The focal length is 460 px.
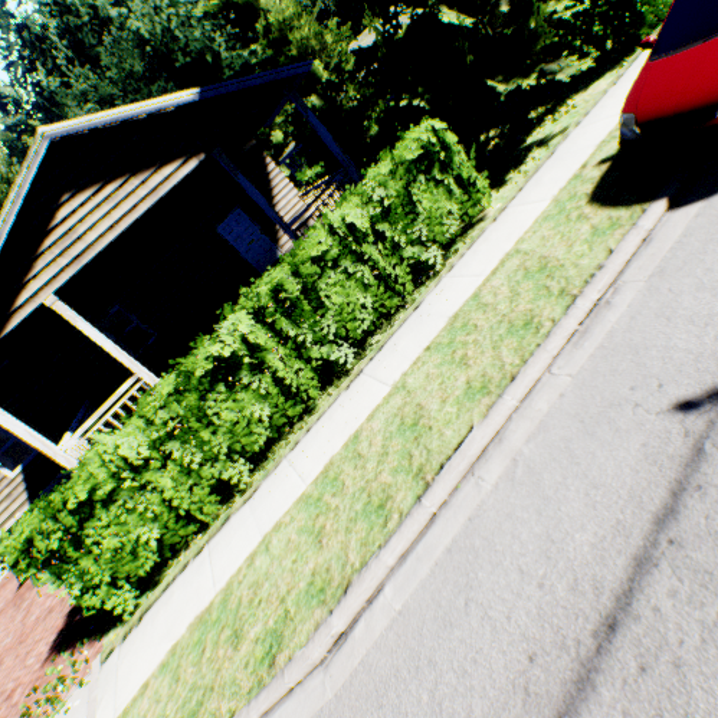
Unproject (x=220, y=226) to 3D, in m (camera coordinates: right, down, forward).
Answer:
(-4.80, -4.64, 15.94)

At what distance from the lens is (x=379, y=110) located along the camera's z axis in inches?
796

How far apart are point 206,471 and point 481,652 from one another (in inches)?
204

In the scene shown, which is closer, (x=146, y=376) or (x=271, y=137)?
(x=146, y=376)

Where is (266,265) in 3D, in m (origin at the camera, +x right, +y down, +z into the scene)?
(-3.35, -3.45, 16.76)

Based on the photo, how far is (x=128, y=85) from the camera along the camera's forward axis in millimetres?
40480

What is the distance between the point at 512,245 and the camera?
700 centimetres

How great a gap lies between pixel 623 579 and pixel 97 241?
1119cm

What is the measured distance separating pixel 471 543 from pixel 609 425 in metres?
1.54

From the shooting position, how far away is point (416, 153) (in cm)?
771

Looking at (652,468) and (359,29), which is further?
(359,29)

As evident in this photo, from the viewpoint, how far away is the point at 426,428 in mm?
5334

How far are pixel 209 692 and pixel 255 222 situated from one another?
562 inches

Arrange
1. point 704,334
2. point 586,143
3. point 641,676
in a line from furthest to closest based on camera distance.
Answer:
point 586,143, point 704,334, point 641,676

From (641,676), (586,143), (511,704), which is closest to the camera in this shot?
(641,676)

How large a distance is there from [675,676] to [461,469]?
2.25m

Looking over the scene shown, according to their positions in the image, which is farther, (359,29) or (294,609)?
(359,29)

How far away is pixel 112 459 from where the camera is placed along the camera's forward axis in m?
7.00

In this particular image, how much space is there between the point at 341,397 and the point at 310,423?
2.21 feet

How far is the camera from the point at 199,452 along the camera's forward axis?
728 cm

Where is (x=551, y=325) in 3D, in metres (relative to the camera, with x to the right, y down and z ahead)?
(2.14, -0.38, 5.05)

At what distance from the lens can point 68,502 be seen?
22.3 ft

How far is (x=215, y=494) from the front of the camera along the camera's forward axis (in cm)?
760
